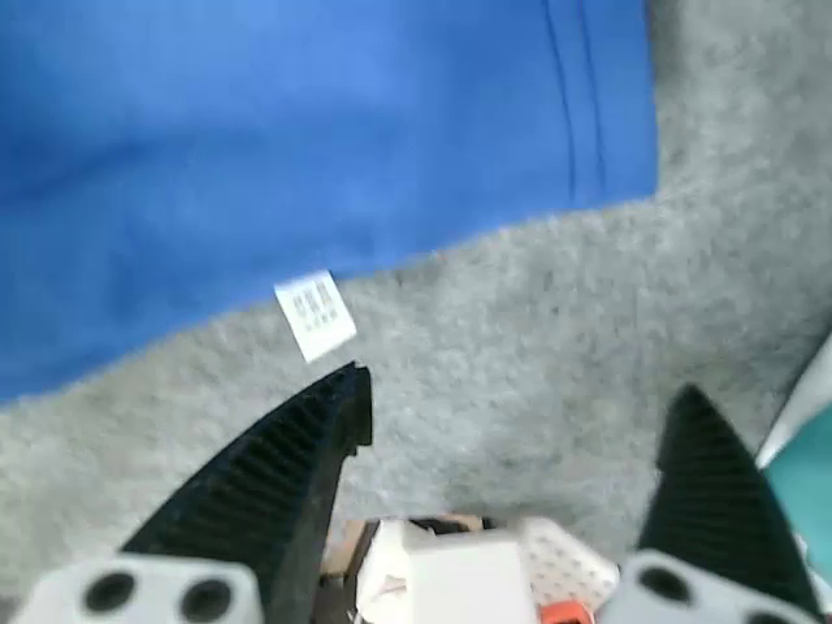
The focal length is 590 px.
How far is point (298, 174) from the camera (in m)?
0.14
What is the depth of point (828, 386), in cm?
17.4
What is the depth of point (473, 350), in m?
0.18
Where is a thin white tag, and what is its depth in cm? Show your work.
Position in the image: (316, 315)
Endpoints: (290, 325), (343, 300)
Apparent size = √((343 - 290)² + (325 - 300)²) = 59 px
Actual size ≈ 1.8 cm
Depth = focal length × actual size / apparent size = 590 × 1.8 / 59 = 18.0 cm
